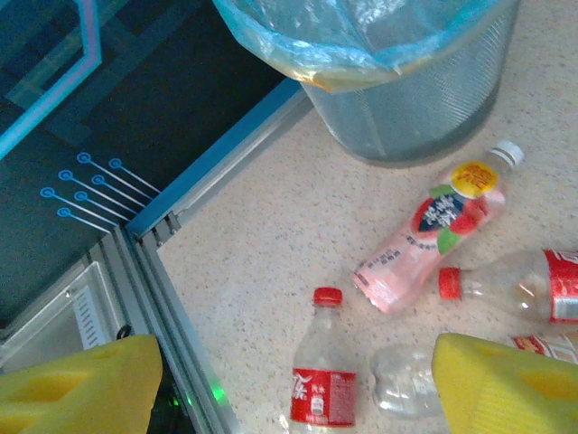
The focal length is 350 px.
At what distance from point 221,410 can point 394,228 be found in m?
0.29

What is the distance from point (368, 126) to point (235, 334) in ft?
0.94

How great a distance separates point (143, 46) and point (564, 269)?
0.51 m

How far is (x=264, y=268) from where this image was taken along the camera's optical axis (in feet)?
1.49

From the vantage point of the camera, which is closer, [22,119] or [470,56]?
[470,56]

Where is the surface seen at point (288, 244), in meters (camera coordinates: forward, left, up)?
(0.455, 0.002, -0.031)

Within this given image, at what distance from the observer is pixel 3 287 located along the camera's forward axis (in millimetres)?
565

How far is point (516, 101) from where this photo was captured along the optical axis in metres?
0.41

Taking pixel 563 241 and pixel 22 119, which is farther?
pixel 22 119

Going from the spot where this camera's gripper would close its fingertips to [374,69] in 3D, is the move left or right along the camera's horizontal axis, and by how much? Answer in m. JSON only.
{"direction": "right", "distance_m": 0.058}

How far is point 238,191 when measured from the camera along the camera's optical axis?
52.3 cm

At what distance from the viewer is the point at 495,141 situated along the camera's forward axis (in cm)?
39.9

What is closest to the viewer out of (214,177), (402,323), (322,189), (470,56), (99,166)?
(470,56)

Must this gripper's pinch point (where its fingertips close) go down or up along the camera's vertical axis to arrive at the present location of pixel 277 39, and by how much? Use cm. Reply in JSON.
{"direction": "up", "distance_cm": 16.3}

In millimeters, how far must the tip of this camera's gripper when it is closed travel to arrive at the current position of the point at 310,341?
278

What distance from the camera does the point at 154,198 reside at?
607 mm

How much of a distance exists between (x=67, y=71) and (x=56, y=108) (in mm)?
50

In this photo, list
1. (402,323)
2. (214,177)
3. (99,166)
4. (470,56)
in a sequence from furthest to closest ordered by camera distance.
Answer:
(214,177), (99,166), (402,323), (470,56)

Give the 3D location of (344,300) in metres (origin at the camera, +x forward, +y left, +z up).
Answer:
(0.398, -0.061, -0.090)

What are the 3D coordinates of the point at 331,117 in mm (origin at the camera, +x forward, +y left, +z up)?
(368, -43, 107)

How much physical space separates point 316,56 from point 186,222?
383 millimetres

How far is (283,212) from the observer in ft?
1.57

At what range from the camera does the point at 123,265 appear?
561 millimetres

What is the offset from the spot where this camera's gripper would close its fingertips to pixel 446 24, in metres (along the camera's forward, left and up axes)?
(0.129, -0.098, 0.159)

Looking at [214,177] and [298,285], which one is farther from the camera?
[214,177]

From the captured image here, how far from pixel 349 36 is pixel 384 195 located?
0.23 meters

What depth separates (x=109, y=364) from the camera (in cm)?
7.2
